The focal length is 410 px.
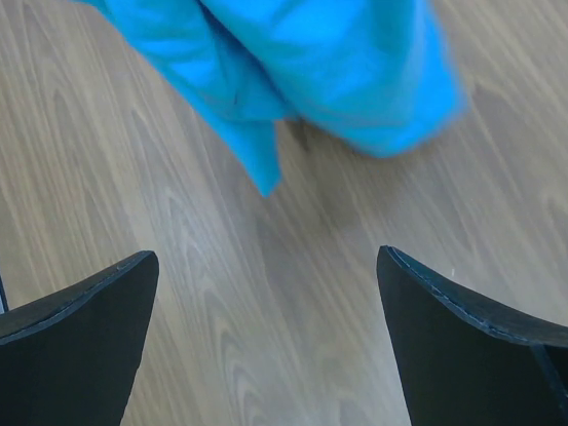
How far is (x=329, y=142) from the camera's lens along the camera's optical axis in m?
0.35

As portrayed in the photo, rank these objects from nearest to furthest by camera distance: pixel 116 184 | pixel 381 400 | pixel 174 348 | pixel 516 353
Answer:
1. pixel 516 353
2. pixel 381 400
3. pixel 174 348
4. pixel 116 184

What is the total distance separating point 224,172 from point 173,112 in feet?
0.27

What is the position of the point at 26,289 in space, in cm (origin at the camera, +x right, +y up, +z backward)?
(-24.1, -7.2, -37.5)

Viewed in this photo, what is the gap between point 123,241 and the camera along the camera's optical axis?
36.7 centimetres

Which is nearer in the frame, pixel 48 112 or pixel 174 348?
pixel 174 348

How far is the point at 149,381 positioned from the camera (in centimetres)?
34.2

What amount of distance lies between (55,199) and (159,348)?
0.18 metres

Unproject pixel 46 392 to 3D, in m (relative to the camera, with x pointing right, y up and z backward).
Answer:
(-0.047, -0.036, -0.080)

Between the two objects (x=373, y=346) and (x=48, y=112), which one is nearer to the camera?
(x=373, y=346)

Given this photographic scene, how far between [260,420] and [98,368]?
0.26 metres

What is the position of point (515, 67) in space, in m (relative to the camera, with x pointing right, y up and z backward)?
(0.193, 0.122, -0.336)

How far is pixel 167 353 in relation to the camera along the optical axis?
34.3cm

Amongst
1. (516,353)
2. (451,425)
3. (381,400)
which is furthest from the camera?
(381,400)

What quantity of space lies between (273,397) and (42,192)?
28.9 cm

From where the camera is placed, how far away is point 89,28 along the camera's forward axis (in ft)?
1.36

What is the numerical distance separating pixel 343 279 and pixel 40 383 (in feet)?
0.89

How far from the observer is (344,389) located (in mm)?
316

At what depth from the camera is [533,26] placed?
13.35 inches

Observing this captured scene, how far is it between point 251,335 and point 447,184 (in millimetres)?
202

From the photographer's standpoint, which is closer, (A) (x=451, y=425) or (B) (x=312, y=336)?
(A) (x=451, y=425)

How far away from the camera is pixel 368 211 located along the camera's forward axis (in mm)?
336

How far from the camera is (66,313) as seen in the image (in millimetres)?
88
